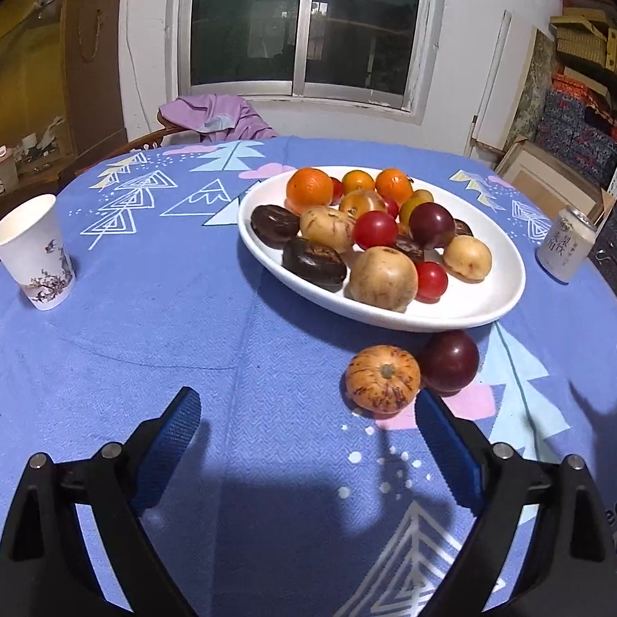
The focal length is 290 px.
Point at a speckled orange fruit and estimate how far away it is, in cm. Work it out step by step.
Position in the image: (383, 378)
Endpoints: (370, 411), (395, 346)
Size in pixels = sqrt((395 - 370)^2 + (411 - 346)^2) = 70 px
True size ≈ 3.7 cm
Distance = focal length * true size / size in pixels = 290 * 3.7 / 70 = 15.3 cm
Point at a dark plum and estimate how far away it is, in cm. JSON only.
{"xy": [449, 362], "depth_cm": 15.1}
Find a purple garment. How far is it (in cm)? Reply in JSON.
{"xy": [216, 116], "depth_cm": 80.0}
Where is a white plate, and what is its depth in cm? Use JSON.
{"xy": [478, 308], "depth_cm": 19.6}
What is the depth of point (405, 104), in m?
1.113
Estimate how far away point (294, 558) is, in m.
0.103
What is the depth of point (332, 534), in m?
0.112
